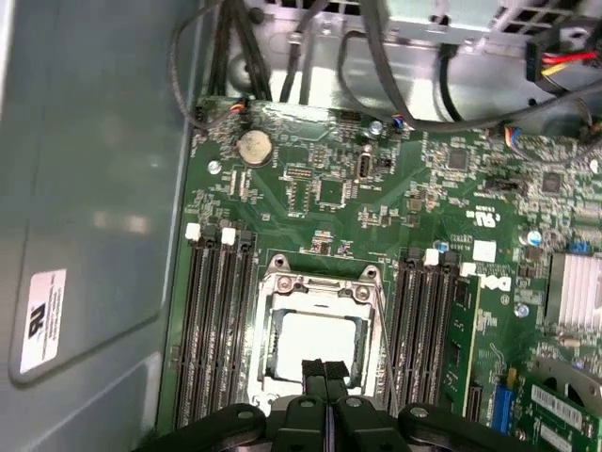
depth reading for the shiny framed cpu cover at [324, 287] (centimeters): 21.8
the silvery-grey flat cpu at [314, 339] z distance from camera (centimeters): 21.5
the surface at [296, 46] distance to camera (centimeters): 24.0
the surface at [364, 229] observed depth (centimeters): 22.5
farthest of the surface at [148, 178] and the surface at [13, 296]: surface at [148, 178]
